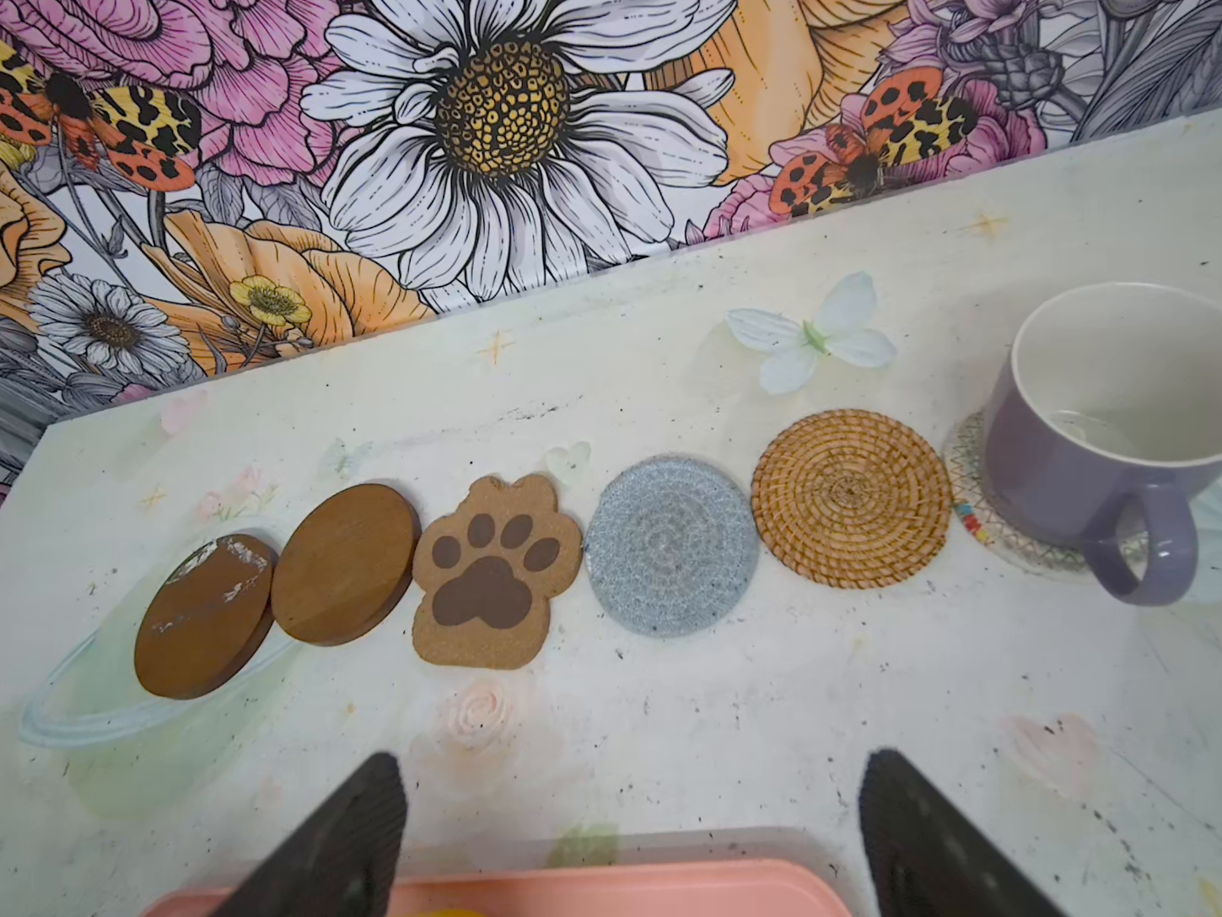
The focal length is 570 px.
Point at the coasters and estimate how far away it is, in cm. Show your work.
Position in the image: (490, 575)
Edge pixels: (494, 668), (501, 480)
Apparent size = sqrt((501 - 494)^2 + (668 - 480)^2) = 188 px
Physical size ≈ 11.7 cm
Depth = focal length * physical size / apparent size = 570 * 11.7 / 188 = 35.5 cm
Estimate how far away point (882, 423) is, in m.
0.34
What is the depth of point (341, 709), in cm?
34.9
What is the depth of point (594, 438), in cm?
39.9
